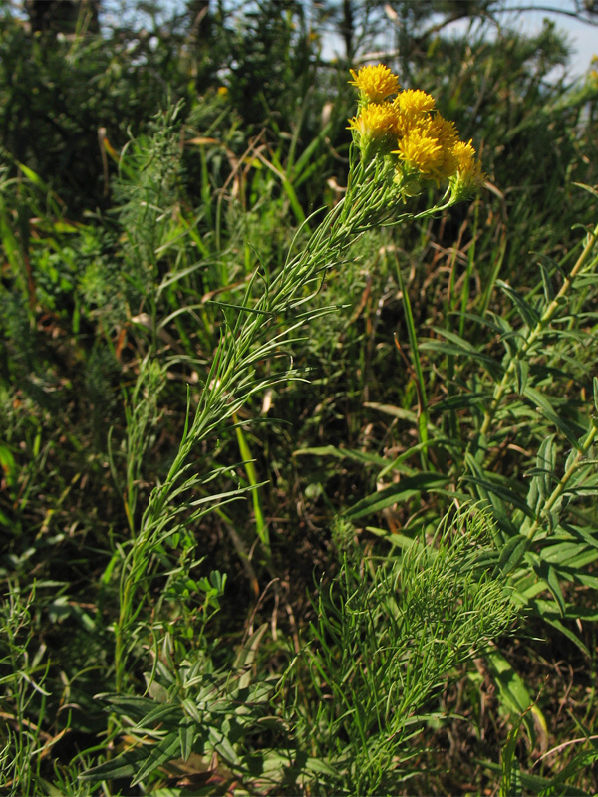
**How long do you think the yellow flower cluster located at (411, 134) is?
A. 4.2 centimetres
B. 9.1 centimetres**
A

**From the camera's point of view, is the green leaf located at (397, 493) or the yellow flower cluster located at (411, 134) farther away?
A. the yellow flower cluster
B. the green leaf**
B

